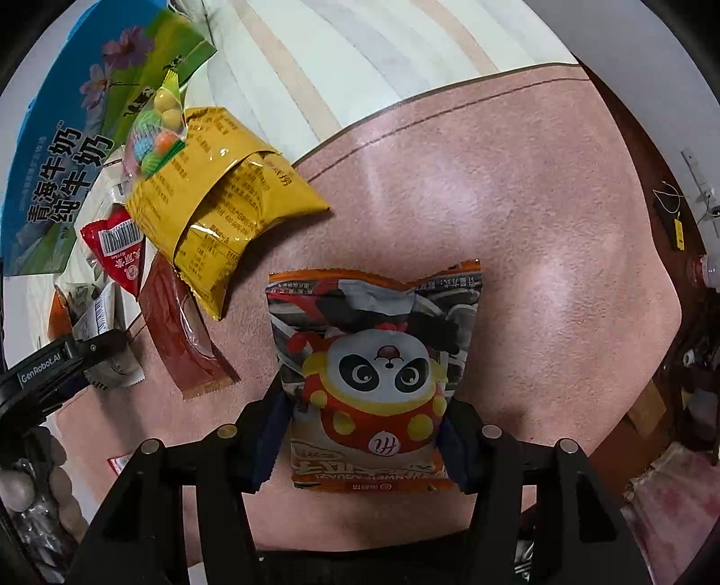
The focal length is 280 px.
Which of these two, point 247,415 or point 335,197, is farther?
point 335,197

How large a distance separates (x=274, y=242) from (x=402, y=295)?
0.072 metres

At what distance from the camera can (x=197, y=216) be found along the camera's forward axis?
0.101 metres

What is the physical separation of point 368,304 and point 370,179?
0.061 metres

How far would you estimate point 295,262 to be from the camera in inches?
4.85

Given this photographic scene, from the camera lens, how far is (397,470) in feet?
0.298

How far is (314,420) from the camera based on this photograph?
0.088m

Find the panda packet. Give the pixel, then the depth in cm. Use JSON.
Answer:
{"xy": [373, 364], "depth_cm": 8.4}

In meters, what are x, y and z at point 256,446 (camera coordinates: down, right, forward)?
(0.041, -0.030, 0.069)

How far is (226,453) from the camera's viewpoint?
0.206ft

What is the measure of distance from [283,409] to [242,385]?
3.00 inches

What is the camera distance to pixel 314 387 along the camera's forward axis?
8.7 centimetres

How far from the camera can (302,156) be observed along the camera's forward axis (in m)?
0.118

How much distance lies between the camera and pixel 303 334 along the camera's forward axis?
0.086m

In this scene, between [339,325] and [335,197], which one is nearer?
[339,325]

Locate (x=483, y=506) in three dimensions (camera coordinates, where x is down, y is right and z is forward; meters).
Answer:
(0.048, 0.029, 0.048)

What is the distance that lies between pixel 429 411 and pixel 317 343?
0.042m

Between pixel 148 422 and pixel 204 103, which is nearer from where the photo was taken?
pixel 204 103
